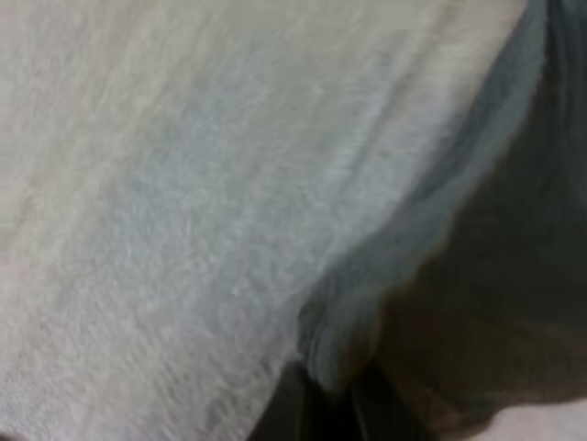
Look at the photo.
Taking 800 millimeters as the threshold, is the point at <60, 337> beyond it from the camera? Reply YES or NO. NO
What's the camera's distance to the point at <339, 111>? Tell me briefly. About 360 millimeters from the camera.
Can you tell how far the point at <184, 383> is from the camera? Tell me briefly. It's about 344 millimeters away.
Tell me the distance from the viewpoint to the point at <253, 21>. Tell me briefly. I'd say 384 millimeters.
